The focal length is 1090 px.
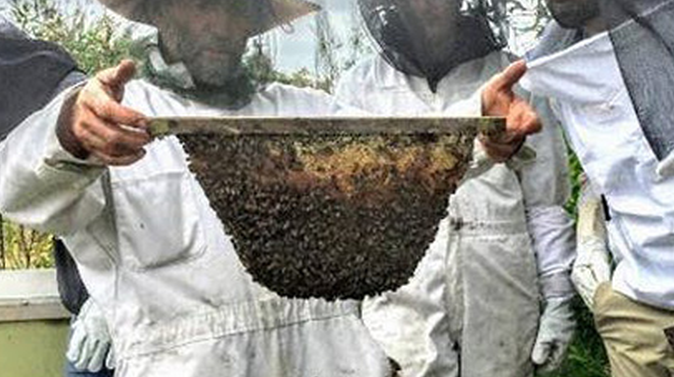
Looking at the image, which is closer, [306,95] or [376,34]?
[306,95]

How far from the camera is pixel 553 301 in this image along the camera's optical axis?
3635 millimetres

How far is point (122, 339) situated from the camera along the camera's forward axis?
2.28 meters

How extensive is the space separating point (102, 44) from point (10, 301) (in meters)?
3.29

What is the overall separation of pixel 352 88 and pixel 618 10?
175 centimetres

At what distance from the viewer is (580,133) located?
330cm

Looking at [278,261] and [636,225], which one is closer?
[278,261]

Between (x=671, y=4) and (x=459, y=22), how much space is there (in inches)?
66.5

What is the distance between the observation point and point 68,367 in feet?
11.2

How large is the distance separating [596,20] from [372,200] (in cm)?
148

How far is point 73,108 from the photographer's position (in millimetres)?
2017

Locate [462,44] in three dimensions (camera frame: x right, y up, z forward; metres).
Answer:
(0.41, 0.47, 3.50)

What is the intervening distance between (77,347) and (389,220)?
1.52 meters

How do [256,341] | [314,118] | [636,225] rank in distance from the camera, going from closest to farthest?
[314,118] < [256,341] < [636,225]

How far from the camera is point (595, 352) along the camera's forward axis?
433 centimetres

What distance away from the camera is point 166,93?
2.47 meters

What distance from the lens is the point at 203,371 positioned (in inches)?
87.2

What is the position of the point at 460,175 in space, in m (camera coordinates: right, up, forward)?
(0.24, 0.03, 2.12)

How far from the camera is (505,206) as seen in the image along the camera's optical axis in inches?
135

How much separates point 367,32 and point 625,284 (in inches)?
47.6

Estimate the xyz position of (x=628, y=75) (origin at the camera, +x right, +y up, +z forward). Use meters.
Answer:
(0.54, 0.21, 1.98)

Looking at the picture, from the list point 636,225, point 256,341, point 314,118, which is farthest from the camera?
point 636,225

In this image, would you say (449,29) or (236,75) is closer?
(236,75)
